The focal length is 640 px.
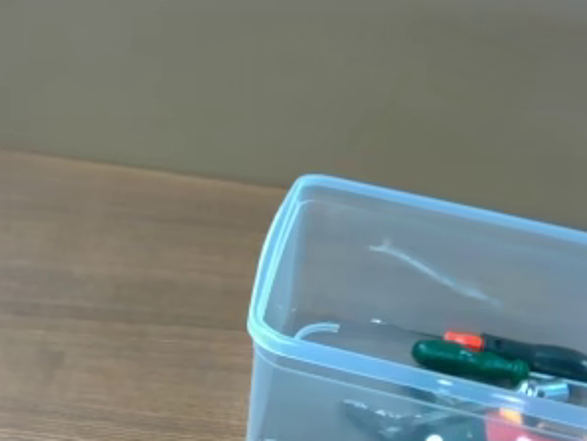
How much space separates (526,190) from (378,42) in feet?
0.711

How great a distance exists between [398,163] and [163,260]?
267 mm

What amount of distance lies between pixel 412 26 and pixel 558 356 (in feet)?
1.021

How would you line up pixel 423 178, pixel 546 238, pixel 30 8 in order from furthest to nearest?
pixel 423 178, pixel 30 8, pixel 546 238

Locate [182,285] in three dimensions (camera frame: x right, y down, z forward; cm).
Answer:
(-7.8, 4.6, 44.8)

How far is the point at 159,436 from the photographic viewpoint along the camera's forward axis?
32.1cm

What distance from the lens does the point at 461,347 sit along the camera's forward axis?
1.354ft

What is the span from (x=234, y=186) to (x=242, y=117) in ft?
0.214

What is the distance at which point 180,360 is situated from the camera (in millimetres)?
377

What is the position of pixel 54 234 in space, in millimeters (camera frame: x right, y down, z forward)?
(-181, 11, 483)

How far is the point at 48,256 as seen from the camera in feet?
1.487

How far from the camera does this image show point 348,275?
42.4 cm

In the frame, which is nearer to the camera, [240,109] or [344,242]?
[344,242]

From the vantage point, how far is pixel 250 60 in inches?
22.90

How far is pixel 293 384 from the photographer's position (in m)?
0.259

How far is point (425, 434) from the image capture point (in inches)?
10.55

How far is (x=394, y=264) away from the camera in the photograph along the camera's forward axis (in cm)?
41.6

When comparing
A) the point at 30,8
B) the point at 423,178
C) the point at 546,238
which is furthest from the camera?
the point at 423,178

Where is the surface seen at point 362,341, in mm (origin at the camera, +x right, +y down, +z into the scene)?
(45, 80, 422)

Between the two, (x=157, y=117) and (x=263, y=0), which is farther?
(x=157, y=117)

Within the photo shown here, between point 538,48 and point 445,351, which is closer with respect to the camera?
point 445,351

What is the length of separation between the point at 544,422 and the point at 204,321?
0.226m

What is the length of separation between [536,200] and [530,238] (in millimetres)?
280
